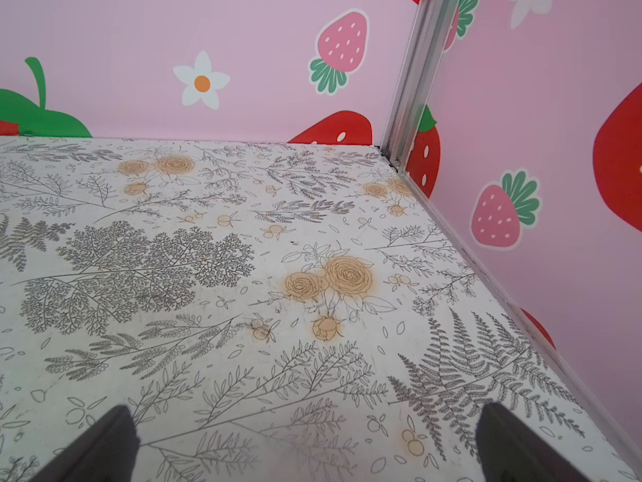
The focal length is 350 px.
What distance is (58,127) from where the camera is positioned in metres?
0.407

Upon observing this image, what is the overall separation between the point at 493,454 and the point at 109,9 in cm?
46.9

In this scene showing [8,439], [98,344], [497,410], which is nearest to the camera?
[497,410]

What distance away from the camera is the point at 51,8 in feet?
1.125

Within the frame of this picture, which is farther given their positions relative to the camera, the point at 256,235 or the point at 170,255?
the point at 256,235

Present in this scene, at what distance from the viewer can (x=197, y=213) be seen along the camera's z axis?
0.319 metres

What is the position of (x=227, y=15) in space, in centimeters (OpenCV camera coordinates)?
(-10.8, -24.1, 39.0)

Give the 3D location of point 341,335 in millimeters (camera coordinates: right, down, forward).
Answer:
(14, 61, 249)

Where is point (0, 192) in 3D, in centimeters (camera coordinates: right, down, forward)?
(-27.8, -4.0, 29.4)

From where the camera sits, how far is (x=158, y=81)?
0.410 meters

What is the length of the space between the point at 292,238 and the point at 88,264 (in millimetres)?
159

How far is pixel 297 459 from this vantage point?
18.8 centimetres

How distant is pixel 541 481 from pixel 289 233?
263mm

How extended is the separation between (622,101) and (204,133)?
1.401 feet

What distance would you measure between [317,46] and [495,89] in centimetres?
21.4

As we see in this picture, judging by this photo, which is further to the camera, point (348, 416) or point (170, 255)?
point (170, 255)

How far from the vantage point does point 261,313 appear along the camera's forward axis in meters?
0.251

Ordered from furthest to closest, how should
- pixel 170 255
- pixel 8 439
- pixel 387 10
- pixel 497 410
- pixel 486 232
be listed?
pixel 387 10, pixel 486 232, pixel 170 255, pixel 8 439, pixel 497 410

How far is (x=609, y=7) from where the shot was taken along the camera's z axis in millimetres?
276

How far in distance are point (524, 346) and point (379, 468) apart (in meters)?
0.148

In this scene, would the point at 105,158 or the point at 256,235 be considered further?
the point at 105,158

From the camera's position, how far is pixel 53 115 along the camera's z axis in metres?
0.398

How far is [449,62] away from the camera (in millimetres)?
443
